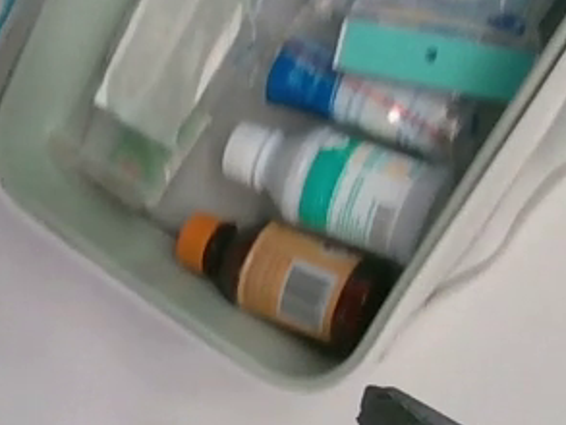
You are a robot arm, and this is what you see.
Please identify which of pixel column 263, row 250 and pixel column 553, row 78 is nearest the camera. Answer: That's pixel column 553, row 78.
How far is it from pixel column 263, row 250 over to pixel column 170, row 408? Answer: I'd say 13.1 centimetres.
Is the distance from the camera to pixel column 541, row 354 greater than the distance to pixel column 31, row 269? Yes or no? Answer: no
the depth at pixel column 170, row 408? Answer: Looks like 47.0 centimetres.
